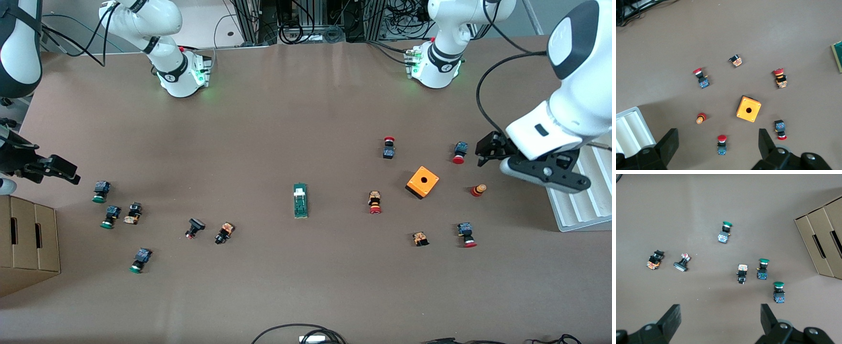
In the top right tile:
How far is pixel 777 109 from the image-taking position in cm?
58.0

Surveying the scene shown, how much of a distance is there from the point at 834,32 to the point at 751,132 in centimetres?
52.4

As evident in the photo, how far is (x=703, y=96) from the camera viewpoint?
57.7 cm

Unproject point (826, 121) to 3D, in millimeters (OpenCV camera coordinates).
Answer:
(417, 151, 585)

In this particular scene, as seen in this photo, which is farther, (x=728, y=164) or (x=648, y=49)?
(x=728, y=164)

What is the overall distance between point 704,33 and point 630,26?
297mm

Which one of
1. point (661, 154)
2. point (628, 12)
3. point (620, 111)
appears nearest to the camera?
point (661, 154)

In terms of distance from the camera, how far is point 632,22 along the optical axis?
538 mm

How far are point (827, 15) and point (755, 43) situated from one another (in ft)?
0.96

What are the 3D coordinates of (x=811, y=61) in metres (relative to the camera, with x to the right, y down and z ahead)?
(0.329, -0.100, 0.551)

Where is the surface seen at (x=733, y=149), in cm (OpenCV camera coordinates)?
(1.7, 27.8, 61.0)

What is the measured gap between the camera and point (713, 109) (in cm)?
58.5

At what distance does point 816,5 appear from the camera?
20.51 inches

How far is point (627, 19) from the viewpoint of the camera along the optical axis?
0.53 metres

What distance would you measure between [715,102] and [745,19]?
35.6cm

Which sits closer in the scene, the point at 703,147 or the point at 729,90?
the point at 729,90

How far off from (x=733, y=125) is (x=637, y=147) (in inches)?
15.07

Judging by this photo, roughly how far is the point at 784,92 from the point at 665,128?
0.54 meters

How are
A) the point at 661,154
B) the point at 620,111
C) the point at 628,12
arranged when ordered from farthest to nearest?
the point at 620,111
the point at 628,12
the point at 661,154

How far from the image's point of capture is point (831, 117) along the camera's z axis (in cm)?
58.2

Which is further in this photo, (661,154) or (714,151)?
(714,151)

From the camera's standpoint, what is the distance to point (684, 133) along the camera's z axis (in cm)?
60.3

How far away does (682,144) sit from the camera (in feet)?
2.00
